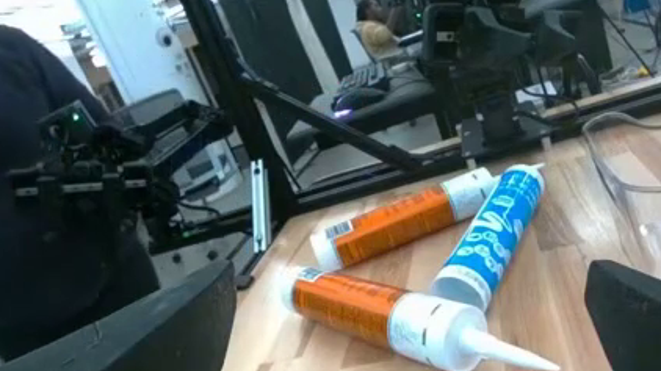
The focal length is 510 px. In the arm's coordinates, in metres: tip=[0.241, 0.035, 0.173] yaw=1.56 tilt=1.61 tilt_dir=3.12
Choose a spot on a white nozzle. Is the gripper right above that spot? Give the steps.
White nozzle: at (478, 342)
Where the gripper would land: below the picture
Gap right in the picture ≈ 0.016 m
Gap up in the picture ≈ 0.194 m
Picture right, in the arm's axes = (cos(yaw), sin(yaw)) = (cos(1.56), sin(1.56)) = (0.011, 1.000)
Picture up, in the arm's axes = (-sin(yaw), cos(yaw)) = (-1.000, 0.011)
Move = gap right × picture right + gap up × picture up = 0.016 × (0.011, 1.000) + 0.194 × (-1.000, 0.011) = (-0.194, 0.018) m
New position = tip + move = (0.241, 0.035) + (-0.194, 0.018) = (0.047, 0.053) m
Distance to move = √((-0.194)² + 0.018²) = 0.195 m
Lined up (within 0.02 m)? 0.195 ≥ 0.02, so no
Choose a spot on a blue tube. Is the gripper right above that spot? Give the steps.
Blue tube: at (467, 280)
Where the gripper would land: below the picture
Gap right in the picture ≈ 0.023 m
Gap up in the picture ≈ 0.256 m
Picture right, in the arm's axes = (cos(yaw), sin(yaw)) = (cos(1.56), sin(1.56)) = (0.011, 1.000)
Picture up, in the arm's axes = (-sin(yaw), cos(yaw)) = (-1.000, 0.011)
Move = gap right × picture right + gap up × picture up = 0.023 × (0.011, 1.000) + 0.256 × (-1.000, 0.011) = (-0.256, 0.026) m
New position = tip + move = (0.241, 0.035) + (-0.256, 0.026) = (-0.015, 0.061) m
Distance to move = √((-0.256)² + 0.026²) = 0.257 m
Lined up (within 0.02 m)? 0.257 ≥ 0.02, so no
